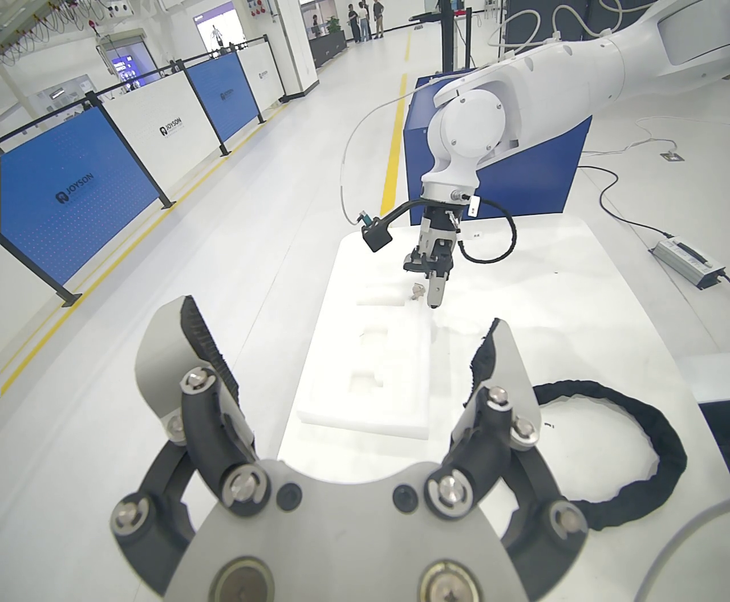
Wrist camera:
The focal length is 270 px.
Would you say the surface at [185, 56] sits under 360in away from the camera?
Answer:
yes
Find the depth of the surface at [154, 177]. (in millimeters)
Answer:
roughly 2918mm
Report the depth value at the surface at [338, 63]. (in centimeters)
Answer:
roughly 601.8cm
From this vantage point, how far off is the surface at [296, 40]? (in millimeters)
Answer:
roughly 4976mm
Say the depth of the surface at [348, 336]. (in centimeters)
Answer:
roughly 50.5cm
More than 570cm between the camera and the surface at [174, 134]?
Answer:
no
